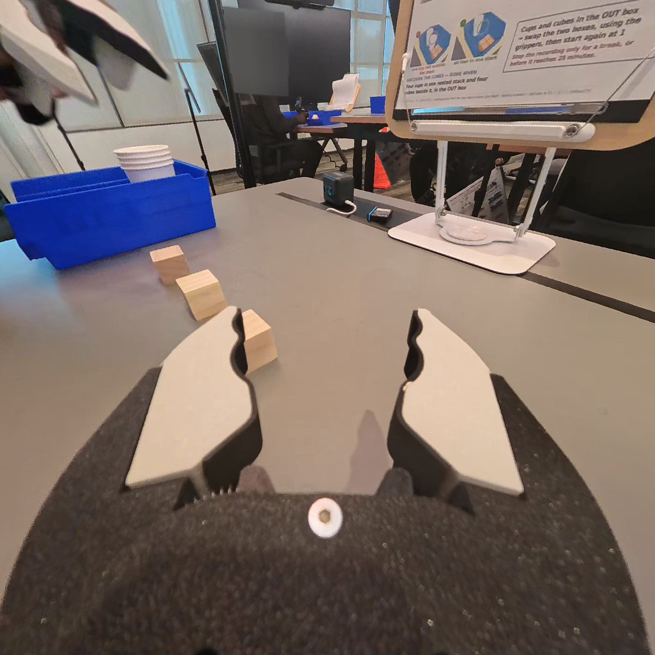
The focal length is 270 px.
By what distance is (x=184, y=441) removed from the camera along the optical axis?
2.57 inches

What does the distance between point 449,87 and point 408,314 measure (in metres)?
0.31

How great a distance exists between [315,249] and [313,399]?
297mm

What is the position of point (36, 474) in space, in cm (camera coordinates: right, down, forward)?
(-20.3, 10.3, 19.1)

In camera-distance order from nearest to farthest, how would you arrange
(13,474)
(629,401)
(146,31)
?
(13,474)
(629,401)
(146,31)

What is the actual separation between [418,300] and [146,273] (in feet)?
1.30

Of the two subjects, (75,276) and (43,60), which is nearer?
(43,60)

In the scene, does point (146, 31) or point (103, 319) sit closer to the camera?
point (103, 319)

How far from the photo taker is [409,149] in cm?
262.0

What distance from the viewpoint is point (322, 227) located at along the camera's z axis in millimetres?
535

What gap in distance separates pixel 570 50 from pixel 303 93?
4.78 m

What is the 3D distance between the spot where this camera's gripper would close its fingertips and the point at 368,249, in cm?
33.4

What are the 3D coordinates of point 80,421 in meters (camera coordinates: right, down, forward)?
(-0.200, 0.076, 0.223)

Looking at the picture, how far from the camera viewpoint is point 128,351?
0.934ft

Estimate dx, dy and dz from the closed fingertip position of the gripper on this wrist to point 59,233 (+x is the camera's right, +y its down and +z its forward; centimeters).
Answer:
(-39.8, -13.0, 26.4)

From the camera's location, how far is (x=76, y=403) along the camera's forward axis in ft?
0.78

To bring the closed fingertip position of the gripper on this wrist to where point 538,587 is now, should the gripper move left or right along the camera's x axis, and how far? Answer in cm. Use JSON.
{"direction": "right", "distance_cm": 3.2}

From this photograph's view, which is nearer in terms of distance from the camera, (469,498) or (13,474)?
(469,498)

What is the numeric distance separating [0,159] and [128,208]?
4.67 meters

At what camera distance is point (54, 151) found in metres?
3.40

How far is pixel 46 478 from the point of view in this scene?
0.619 ft

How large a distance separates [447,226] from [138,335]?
1.637 ft

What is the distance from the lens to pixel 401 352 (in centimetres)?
26.7

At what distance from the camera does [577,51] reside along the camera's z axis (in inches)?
10.64

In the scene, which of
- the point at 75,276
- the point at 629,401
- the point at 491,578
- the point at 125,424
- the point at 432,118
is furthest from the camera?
the point at 75,276

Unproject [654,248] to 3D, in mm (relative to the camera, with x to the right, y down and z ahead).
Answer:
(1031, -250, 867)

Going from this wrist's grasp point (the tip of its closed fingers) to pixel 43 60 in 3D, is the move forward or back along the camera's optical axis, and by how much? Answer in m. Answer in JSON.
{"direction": "forward", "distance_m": 0.052}
